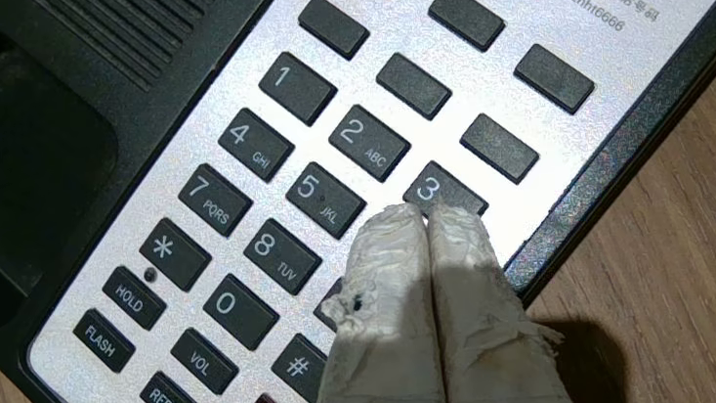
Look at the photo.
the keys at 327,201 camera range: 132 millimeters
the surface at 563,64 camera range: 126 millimeters
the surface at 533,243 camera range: 122 millimeters
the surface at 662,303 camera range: 159 millimeters
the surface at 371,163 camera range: 131 millimeters
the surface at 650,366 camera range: 156 millimeters
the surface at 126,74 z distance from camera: 149 millimeters
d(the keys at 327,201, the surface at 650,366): 94 millimeters
